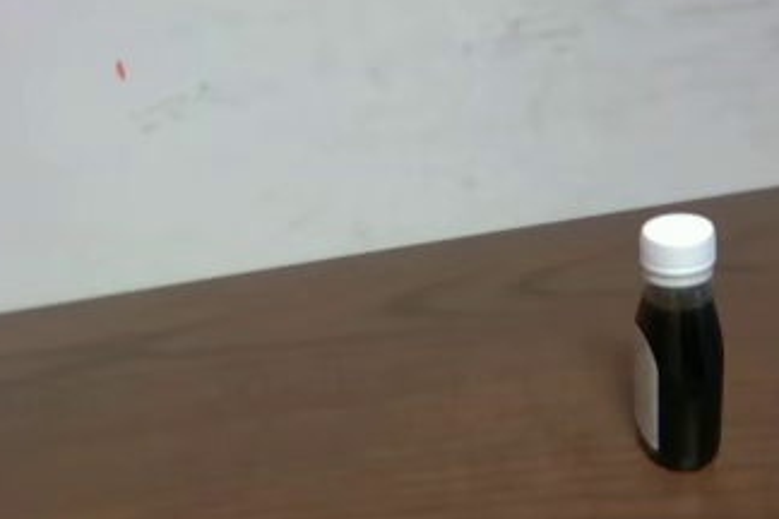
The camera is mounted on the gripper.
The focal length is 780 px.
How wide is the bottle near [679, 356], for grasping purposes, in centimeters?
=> About 3.5 cm, judging by the image.
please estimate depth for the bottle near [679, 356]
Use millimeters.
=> Depth: 329 mm.
